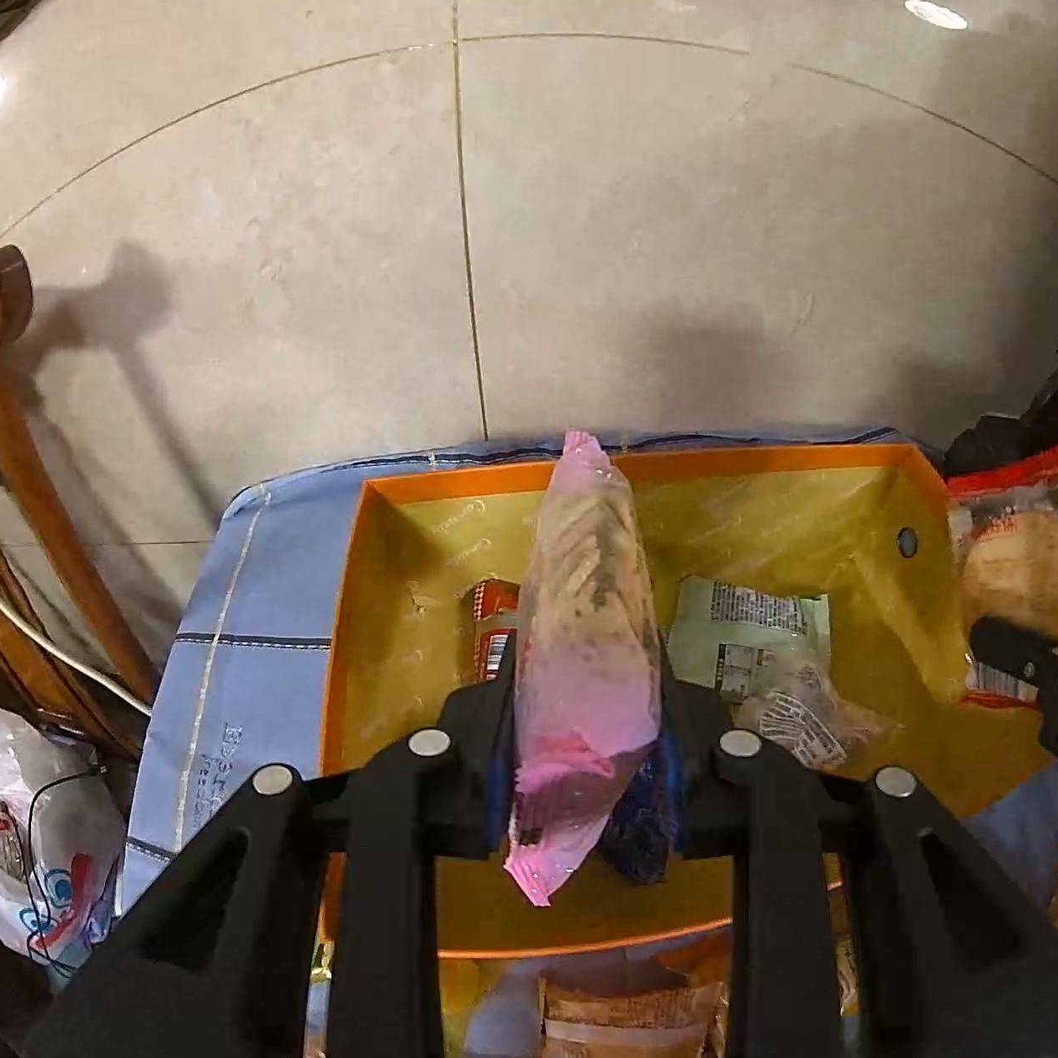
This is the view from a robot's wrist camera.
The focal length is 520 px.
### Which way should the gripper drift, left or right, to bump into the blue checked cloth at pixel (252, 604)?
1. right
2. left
2.

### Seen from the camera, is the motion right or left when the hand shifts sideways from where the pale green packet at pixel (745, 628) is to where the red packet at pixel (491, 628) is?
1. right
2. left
2.

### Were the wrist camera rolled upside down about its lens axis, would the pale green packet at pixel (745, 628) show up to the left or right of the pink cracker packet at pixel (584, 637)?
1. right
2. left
2.

